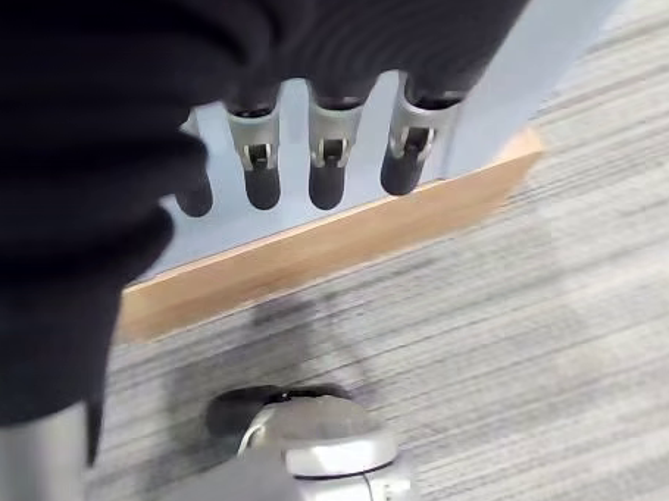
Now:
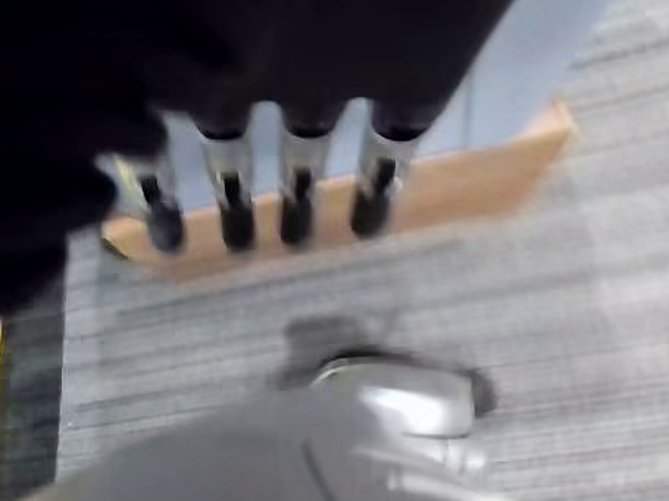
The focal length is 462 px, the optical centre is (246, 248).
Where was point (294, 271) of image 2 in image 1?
[270, 309]
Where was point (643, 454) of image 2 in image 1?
[630, 437]
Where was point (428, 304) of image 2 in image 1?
[411, 321]
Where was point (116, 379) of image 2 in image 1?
hidden
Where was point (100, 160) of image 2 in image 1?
on the gripper
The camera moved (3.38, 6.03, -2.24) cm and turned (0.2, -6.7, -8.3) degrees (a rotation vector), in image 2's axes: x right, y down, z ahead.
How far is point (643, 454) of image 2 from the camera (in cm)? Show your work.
Match in image 1: (630, 437)
Lens distortion: small
Corrected for the turn = (630, 437) rotated by (-0.2, 6.7, 8.3) degrees = (695, 524)
Shift in y = 524 - 454 = 70 px
Pixels from centre = 524 - 248 = 276 px
Depth = (focal length * move down - pixels from centre * move ahead) / shift = (462 * 6.03 - 276 * (-2.24)) / 70 = (2785.86 - (-618.24)) / 70 = 3404.1 / 70 = 48.6 cm
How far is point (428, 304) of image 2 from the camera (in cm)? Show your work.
Match in image 1: (411, 321)
Lens distortion: small
Corrected for the turn = (411, 321) rotated by (-0.2, 6.7, 8.3) degrees = (461, 355)
Shift in y = 355 - 304 = 51 px
Pixels from centre = 355 - 248 = 107 px
Depth = (focal length * move down - pixels from centre * move ahead) / shift = (462 * 6.03 - 107 * (-2.24)) / 51 = (2785.86 - (-239.68)) / 51 = 3025.54 / 51 = 59.3 cm
